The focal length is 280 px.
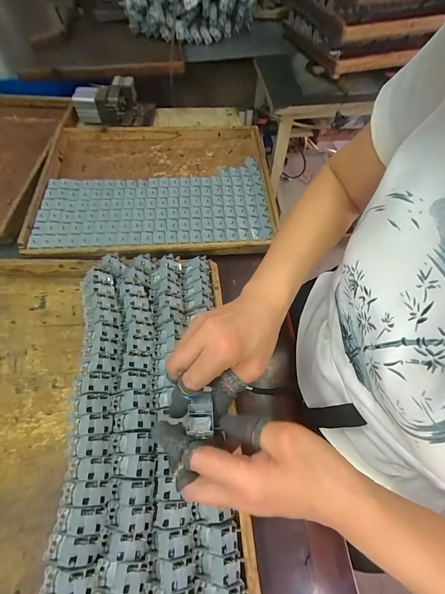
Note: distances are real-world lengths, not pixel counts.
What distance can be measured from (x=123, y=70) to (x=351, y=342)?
94.3 cm

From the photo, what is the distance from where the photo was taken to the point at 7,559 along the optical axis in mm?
300

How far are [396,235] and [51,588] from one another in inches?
18.09

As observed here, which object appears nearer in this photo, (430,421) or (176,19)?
(430,421)

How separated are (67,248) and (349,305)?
0.486 meters

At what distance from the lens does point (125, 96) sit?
73.3 cm

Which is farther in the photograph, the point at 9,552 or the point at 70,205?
the point at 70,205

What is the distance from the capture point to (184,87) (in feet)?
3.277

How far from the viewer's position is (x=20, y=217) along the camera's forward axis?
1.790 feet

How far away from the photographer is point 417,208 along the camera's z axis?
19.4 centimetres

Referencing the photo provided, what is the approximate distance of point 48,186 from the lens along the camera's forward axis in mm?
572

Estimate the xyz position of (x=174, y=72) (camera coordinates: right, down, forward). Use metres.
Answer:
(-0.153, -0.709, 0.876)

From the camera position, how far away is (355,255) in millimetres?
240

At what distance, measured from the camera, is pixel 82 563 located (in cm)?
27.8

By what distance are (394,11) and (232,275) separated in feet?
3.049

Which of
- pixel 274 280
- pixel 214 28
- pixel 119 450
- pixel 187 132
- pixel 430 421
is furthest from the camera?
pixel 214 28

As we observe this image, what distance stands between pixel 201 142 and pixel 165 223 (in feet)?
1.065

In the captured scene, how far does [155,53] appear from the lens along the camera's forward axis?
3.200ft

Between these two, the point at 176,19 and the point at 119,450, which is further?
the point at 176,19

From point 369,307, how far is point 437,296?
0.049m

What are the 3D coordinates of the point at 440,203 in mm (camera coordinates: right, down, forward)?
(144, -62, 182)

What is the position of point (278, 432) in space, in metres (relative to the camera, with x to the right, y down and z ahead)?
(0.044, 0.107, 0.218)

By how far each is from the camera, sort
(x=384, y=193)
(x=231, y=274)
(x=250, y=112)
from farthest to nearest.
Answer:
(x=250, y=112), (x=231, y=274), (x=384, y=193)
